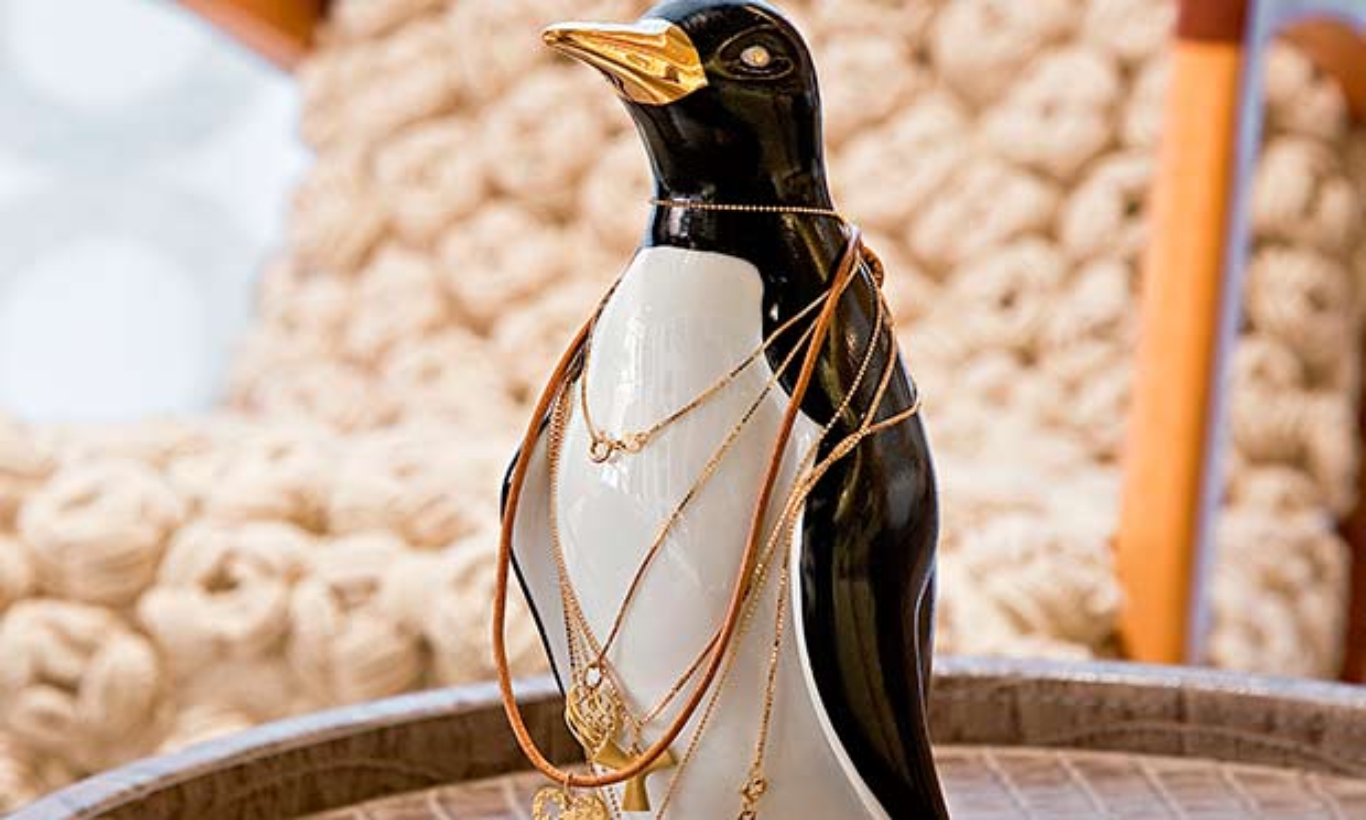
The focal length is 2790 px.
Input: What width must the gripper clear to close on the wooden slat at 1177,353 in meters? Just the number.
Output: 0.04
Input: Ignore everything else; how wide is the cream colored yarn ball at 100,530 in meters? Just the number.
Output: 0.08
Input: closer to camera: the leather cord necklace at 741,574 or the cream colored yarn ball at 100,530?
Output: leather cord necklace
